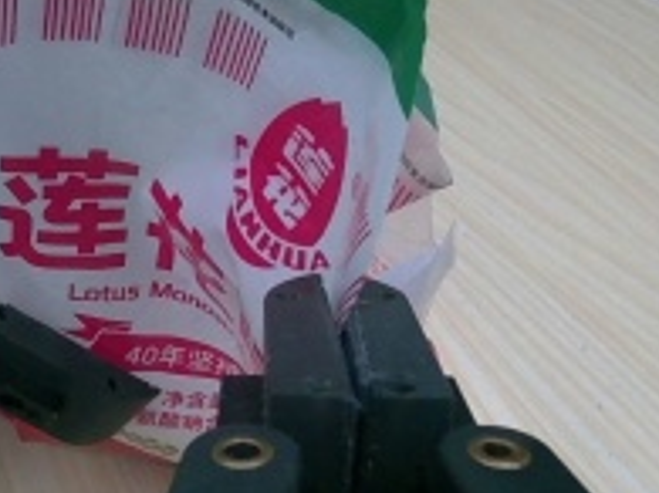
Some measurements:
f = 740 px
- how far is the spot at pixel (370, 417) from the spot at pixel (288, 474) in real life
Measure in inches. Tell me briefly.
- 0.6 in or so.
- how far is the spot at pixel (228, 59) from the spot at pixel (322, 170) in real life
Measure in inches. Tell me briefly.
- 0.9 in or so.
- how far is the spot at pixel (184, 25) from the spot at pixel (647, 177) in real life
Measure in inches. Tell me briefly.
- 12.4 in or so.
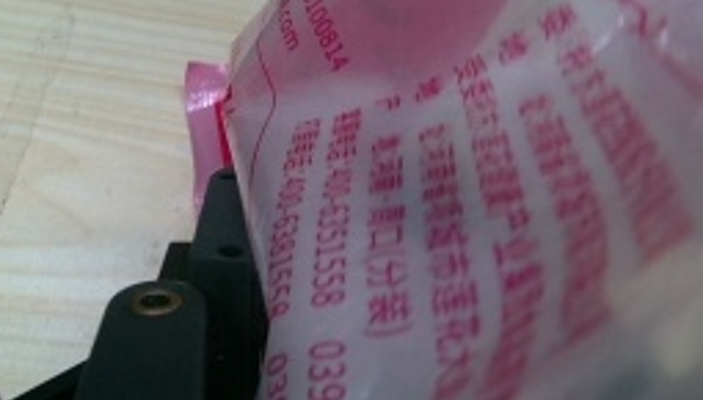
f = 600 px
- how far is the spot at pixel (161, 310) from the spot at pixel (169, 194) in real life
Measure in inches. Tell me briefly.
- 3.3 in or so.
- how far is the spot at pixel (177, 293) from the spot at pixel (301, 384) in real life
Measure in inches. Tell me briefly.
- 0.8 in or so.
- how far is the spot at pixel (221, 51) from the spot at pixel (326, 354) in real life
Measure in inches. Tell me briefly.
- 5.5 in or so.
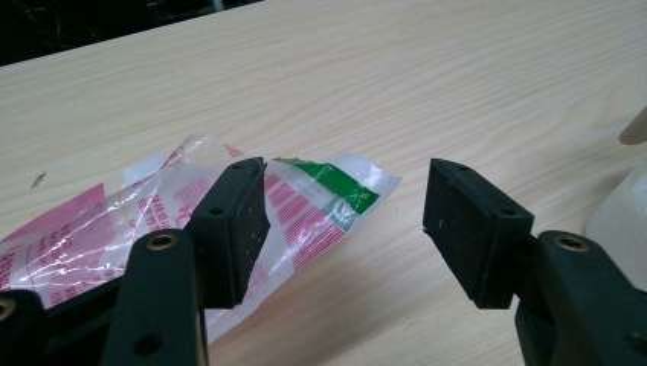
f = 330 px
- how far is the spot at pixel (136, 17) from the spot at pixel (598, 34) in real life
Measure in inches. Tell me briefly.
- 61.7 in or so.
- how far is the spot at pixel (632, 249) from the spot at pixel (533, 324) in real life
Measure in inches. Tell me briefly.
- 5.5 in or so.
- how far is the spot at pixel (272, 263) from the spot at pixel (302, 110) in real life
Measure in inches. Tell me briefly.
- 6.5 in or so.
